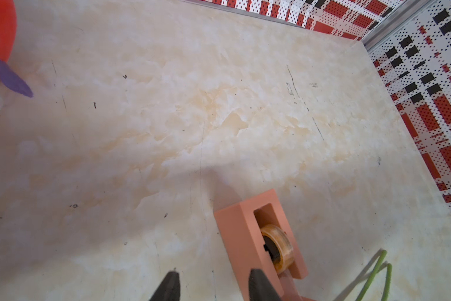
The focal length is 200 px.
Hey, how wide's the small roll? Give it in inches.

The small roll measures 0.8 inches across.

